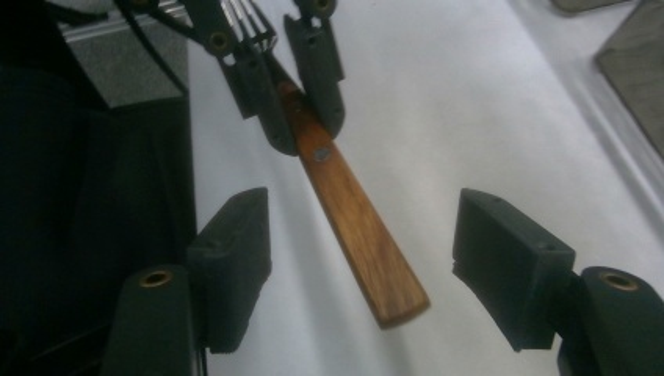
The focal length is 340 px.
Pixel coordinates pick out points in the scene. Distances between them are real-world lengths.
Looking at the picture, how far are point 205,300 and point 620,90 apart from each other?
0.236m

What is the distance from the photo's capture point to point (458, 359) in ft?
0.478

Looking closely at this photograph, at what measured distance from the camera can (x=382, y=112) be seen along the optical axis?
7.76 inches

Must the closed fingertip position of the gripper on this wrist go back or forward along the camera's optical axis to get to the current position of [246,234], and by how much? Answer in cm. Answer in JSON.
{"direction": "back", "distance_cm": 3.7}

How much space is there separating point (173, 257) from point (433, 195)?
0.527ft

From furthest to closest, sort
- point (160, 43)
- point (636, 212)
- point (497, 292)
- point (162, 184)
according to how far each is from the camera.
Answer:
1. point (160, 43)
2. point (162, 184)
3. point (636, 212)
4. point (497, 292)

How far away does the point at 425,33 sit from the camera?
0.720 ft

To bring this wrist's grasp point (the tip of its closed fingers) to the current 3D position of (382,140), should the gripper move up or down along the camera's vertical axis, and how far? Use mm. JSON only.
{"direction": "up", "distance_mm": 33}

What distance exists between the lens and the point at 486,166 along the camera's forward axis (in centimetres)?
18.1

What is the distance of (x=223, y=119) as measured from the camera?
20.0cm

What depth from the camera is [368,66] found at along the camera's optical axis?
211mm

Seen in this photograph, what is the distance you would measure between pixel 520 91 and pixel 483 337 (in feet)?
0.457

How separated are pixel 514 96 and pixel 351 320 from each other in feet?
0.511

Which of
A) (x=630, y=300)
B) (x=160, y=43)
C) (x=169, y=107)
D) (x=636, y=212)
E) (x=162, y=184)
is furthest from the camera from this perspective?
(x=160, y=43)

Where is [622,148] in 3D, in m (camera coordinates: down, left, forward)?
(-0.021, -0.156, 0.181)

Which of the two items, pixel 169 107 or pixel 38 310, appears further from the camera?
pixel 169 107

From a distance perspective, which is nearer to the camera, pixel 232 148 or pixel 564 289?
pixel 564 289

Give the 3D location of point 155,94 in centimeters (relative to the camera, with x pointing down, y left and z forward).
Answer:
(-27.6, 52.0, 100.2)

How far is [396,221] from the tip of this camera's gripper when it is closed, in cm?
6.4

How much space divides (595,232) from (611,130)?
62 mm

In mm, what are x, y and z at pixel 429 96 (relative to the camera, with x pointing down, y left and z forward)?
(-54, -58, 200)

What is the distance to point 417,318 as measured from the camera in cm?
15.3

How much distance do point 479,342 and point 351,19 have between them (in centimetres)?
20.3

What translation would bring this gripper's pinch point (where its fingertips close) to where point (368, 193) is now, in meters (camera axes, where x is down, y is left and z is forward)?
(-0.004, -0.011, 0.065)

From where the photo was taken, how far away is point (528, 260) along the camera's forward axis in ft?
0.227

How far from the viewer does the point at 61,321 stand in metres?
0.177

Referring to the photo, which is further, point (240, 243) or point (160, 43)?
point (160, 43)
